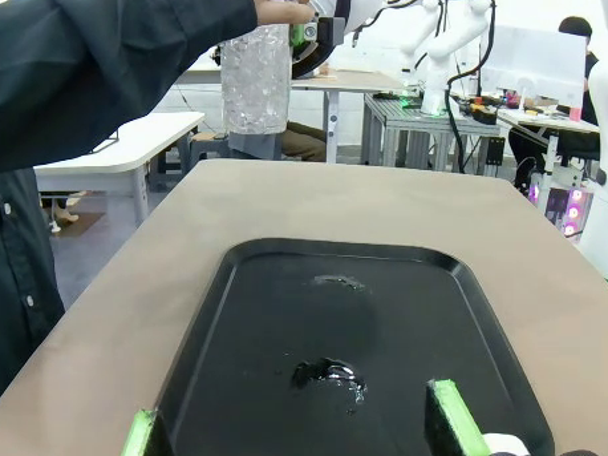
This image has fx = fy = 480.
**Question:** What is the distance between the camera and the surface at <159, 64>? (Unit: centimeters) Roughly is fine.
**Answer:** The estimated depth of the surface at <159, 64> from the camera is 29 centimeters.

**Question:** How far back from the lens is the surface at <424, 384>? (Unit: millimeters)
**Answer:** In camera coordinates, the surface at <424, 384> has a depth of 342 millimeters.

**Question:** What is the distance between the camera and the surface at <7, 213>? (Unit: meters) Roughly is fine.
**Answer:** The distance between the lens and the surface at <7, 213> is 0.39 meters.

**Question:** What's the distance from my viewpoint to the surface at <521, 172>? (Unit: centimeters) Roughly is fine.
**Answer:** The z-distance from the camera to the surface at <521, 172> is 273 centimeters.

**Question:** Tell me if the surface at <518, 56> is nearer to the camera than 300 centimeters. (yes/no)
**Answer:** yes

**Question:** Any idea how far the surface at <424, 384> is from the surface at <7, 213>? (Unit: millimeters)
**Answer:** The Euclidean distance from the surface at <424, 384> to the surface at <7, 213> measures 390 millimeters.

